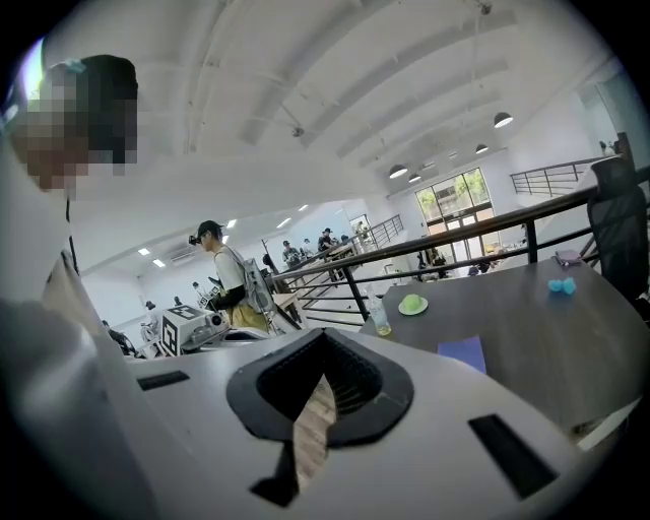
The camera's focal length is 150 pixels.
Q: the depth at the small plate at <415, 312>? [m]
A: around 0.623 m
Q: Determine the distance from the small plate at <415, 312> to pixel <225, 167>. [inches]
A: around 110.0 in
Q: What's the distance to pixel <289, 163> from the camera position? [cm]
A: around 268.3 cm
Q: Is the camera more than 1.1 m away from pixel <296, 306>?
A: yep
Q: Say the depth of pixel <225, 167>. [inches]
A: around 73.8 in
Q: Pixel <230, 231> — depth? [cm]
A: around 402.5 cm
